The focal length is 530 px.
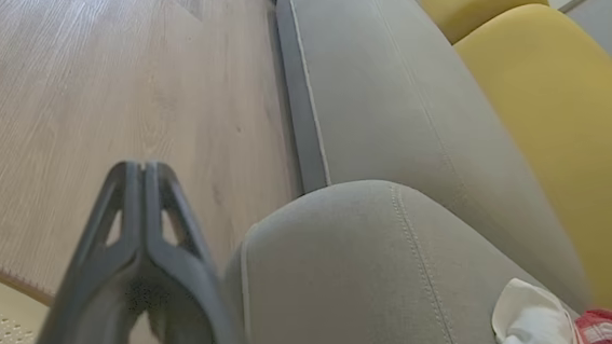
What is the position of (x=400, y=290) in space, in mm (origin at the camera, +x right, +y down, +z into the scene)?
(88, 117, 586)

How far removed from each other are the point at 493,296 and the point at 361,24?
871mm

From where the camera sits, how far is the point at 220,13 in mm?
1465

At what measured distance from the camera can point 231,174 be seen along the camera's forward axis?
1.053m

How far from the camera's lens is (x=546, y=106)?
160.9cm

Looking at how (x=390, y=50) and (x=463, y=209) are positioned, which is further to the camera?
(x=390, y=50)

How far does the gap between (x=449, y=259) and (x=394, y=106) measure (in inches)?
20.83

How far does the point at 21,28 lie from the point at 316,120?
27.08 inches

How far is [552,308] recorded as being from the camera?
0.590 metres

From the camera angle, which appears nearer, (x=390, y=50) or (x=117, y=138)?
(x=117, y=138)

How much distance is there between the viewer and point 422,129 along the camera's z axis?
1050mm

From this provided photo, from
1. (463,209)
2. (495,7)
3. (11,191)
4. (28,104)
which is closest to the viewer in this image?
(11,191)

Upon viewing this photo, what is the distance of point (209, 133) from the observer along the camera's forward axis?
42.02 inches

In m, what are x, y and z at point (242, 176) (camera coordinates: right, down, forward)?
(-0.128, 0.010, 1.083)

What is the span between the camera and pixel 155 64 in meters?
1.043

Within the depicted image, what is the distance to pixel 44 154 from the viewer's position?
673 mm

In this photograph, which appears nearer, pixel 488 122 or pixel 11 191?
pixel 11 191

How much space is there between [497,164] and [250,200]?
47.5 centimetres

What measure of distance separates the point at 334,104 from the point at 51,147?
0.687 m

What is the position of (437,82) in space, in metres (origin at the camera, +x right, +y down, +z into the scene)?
(0.269, -0.194, 1.224)

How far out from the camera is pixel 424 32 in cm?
156.0

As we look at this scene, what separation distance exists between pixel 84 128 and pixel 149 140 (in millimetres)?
139

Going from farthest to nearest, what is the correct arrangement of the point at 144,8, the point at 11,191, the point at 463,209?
1. the point at 144,8
2. the point at 463,209
3. the point at 11,191
